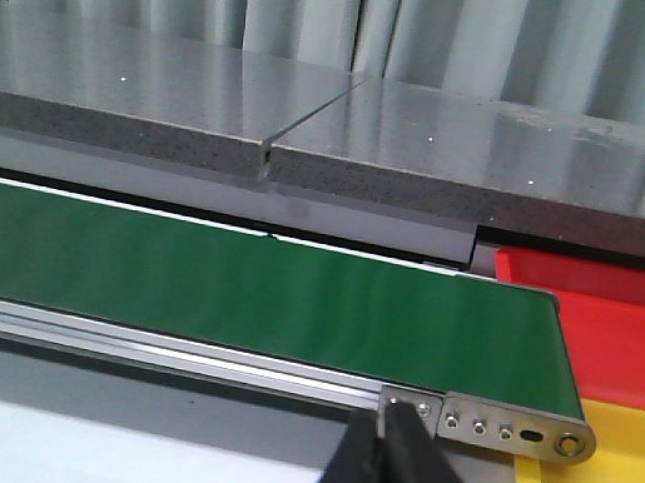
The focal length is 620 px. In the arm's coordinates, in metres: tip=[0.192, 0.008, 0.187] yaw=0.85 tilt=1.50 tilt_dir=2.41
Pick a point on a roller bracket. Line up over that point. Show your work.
Roller bracket: pixel (514, 432)
Spot straight below the gripper: below the image
Gap right in the image ≈ 0.084 m
Gap up in the image ≈ 0.170 m
Image right, in the arm's axes = (cos(yaw), sin(yaw)) = (cos(0.85), sin(0.85)) = (0.660, 0.751)
Image up, in the arm's axes = (-sin(yaw), cos(yaw)) = (-0.751, 0.660)
Move = gap right × image right + gap up × image up = 0.084 × (0.660, 0.751) + 0.170 × (-0.751, 0.660) = (-0.072, 0.175) m
New position = tip + move = (0.192, 0.008) + (-0.072, 0.175) = (0.120, 0.183) m
Length of the move = √((-0.072)² + 0.175²) = 0.189 m
Lined up before moving (within 0.02 m)? 0.189 ≥ 0.02, so no
